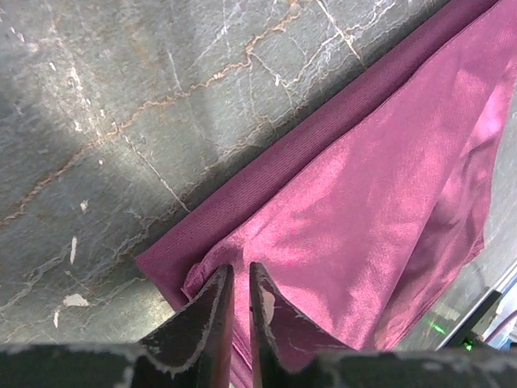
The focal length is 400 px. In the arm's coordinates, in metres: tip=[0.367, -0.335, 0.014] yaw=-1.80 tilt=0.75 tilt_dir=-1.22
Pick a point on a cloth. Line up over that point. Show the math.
Cloth: at (355, 206)
Spot straight below the gripper: (229, 262)
Gap right in the picture ≈ 0.070 m
Gap up in the picture ≈ 0.004 m
Picture right, in the arm's axes = (cos(yaw), sin(yaw)) = (cos(-1.80), sin(-1.80)) = (-0.227, -0.974)
Picture up, in the arm's axes = (-sin(yaw), cos(yaw)) = (0.974, -0.227)
Move = gap right × picture right + gap up × picture up = 0.070 × (-0.227, -0.974) + 0.004 × (0.974, -0.227) = (-0.012, -0.069) m
Goal = tip + move = (0.367, -0.335) + (-0.012, -0.069) = (0.355, -0.404) m
Length of the move = √((-0.012)² + (-0.069)²) = 0.070 m
Already lined up (within 0.02 m)? 0.070 ≥ 0.02, so no
